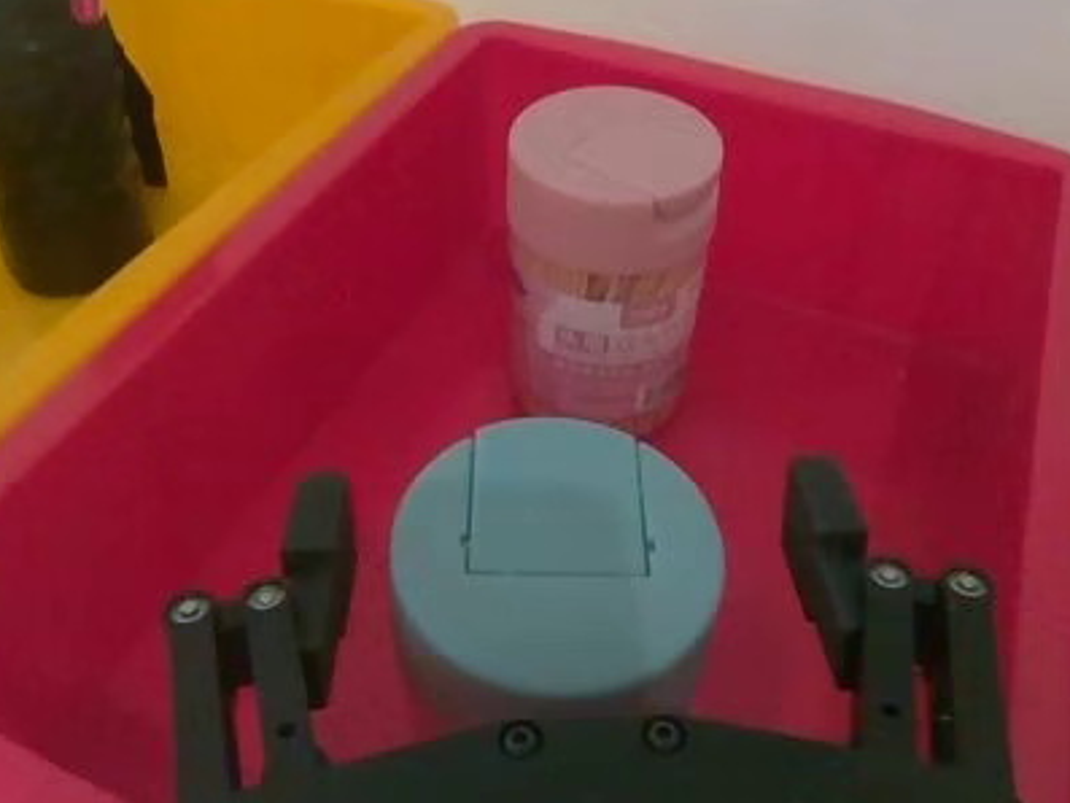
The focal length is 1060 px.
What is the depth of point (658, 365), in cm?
26.4
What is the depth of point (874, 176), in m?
0.287
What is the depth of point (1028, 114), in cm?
37.0
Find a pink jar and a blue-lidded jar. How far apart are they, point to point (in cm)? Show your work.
Pink jar: at (610, 254), depth: about 23.7 cm
Blue-lidded jar: at (556, 564), depth: about 15.3 cm
Gap across the image: about 4.8 cm
Depth gap = 23.7 - 15.3 = 8.4 cm
Straight-line distance = sqrt(gap across the image^2 + depth gap^2) = sqrt(4.8^2 + 8.4^2) = 9.7 cm
